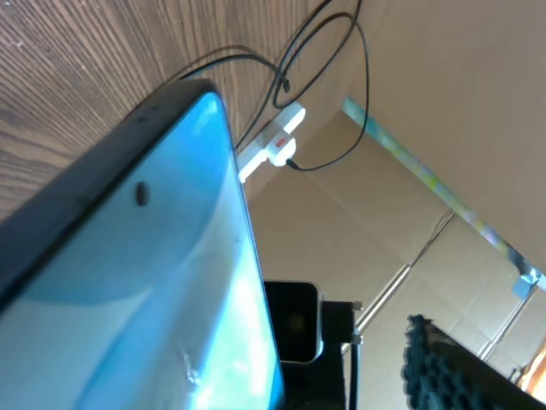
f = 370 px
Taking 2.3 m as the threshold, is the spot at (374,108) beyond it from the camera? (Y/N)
N.
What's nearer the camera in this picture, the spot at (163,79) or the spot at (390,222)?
spot at (163,79)
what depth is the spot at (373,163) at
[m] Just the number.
1.051
